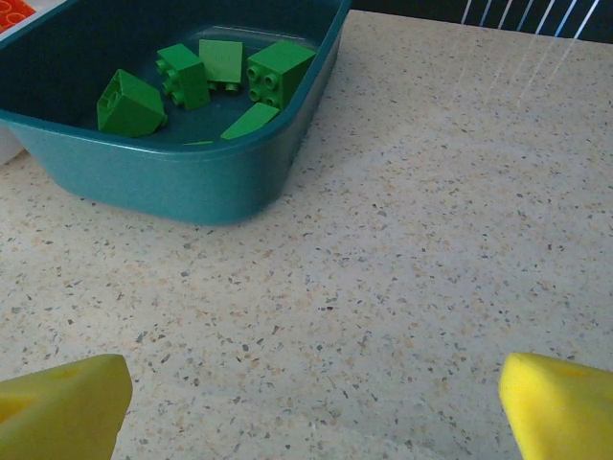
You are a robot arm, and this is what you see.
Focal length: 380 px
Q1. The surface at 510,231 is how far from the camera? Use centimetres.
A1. 21.5 centimetres

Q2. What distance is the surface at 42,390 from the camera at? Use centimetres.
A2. 7.2 centimetres

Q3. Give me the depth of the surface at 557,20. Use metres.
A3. 0.364 metres

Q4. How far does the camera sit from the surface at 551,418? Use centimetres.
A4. 7.5 centimetres

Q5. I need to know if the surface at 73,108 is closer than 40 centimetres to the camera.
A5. yes

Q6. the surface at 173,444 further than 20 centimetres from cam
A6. no

